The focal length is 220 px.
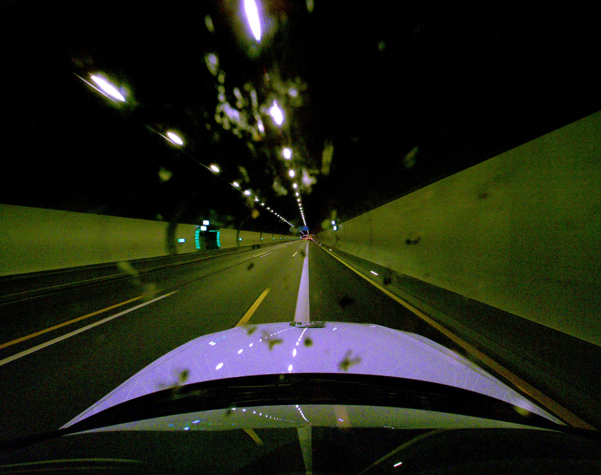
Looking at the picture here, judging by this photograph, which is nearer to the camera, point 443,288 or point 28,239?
point 443,288

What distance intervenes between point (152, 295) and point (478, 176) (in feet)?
28.0

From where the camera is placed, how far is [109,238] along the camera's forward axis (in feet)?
48.1

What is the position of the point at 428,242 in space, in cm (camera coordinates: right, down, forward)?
(400, 21, 726)

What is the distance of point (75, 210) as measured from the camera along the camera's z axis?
12.2 m

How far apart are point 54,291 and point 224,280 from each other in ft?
15.4

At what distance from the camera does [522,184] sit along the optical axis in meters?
4.08

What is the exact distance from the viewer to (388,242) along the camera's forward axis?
35.4ft

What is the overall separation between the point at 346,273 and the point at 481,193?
5.60 meters

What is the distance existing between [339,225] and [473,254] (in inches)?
845

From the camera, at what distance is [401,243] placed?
30.8 feet

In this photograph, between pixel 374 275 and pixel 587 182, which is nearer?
pixel 587 182

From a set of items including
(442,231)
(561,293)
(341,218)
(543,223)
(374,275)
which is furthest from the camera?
(341,218)

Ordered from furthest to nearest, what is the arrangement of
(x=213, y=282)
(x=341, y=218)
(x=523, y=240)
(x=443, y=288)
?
(x=341, y=218)
(x=213, y=282)
(x=443, y=288)
(x=523, y=240)

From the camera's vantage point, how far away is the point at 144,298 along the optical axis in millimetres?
5722

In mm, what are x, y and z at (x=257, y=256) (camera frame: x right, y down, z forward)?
(-4107, 1700, 19399)

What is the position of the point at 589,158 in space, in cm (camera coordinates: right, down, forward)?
(389, -106, 308)

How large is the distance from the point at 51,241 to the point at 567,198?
18.5m

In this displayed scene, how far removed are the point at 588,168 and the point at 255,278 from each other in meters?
8.39

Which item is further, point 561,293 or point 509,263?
point 509,263

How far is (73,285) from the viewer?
709 cm

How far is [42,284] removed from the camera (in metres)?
6.27

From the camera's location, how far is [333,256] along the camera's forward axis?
17.9 m
